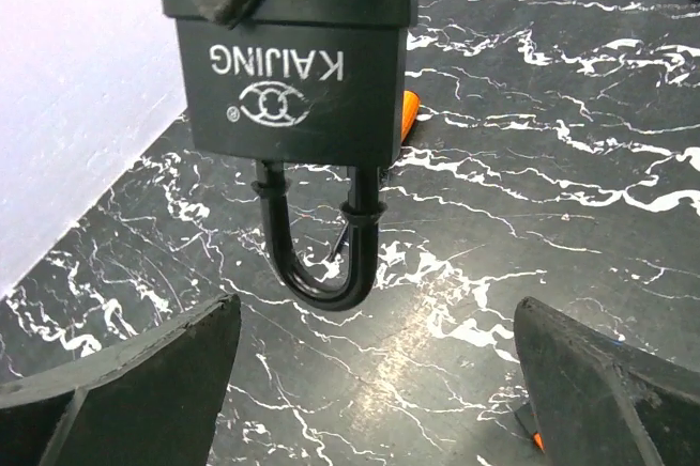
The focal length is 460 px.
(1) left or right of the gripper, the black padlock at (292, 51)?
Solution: left
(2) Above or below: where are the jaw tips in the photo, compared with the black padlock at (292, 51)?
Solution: below
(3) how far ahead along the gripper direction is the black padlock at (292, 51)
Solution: 1.1 cm
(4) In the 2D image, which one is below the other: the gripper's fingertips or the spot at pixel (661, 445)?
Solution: the spot at pixel (661, 445)
